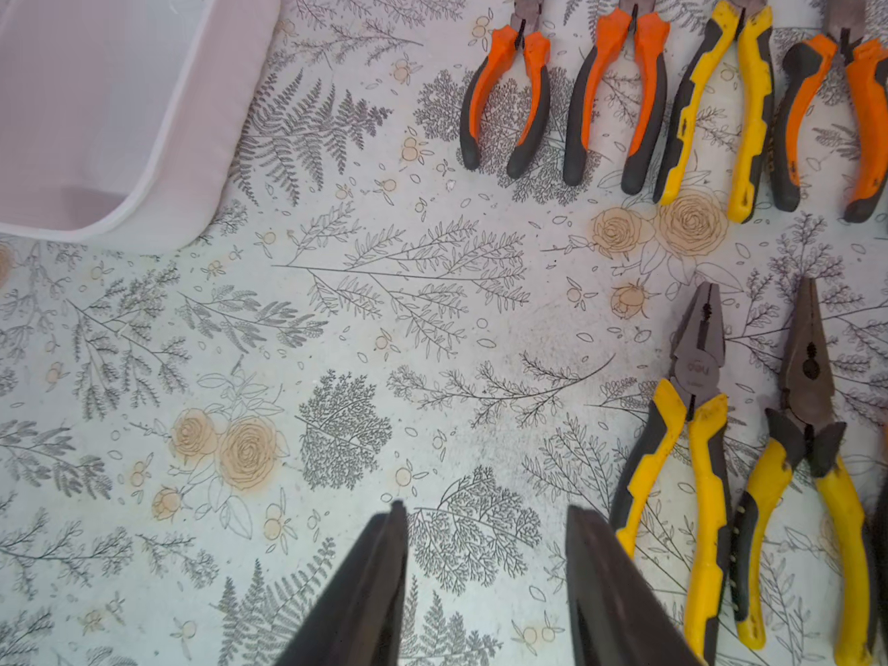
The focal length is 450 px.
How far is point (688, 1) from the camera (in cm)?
29.5
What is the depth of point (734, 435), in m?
0.230
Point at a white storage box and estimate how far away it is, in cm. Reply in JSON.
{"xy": [98, 126], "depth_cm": 35.6}
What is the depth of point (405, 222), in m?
0.292
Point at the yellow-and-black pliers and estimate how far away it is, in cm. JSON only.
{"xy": [689, 403], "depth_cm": 22.3}
